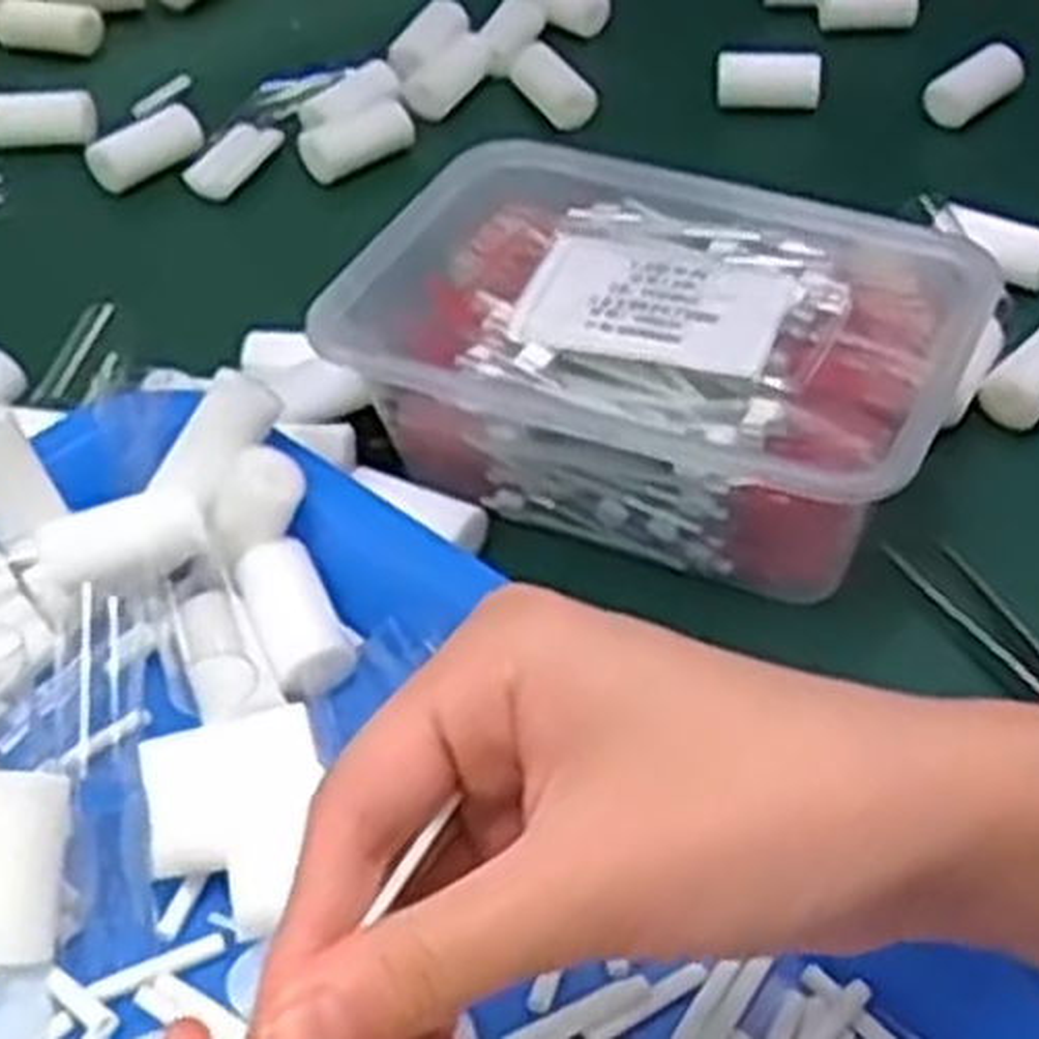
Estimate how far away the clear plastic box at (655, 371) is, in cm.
44.8
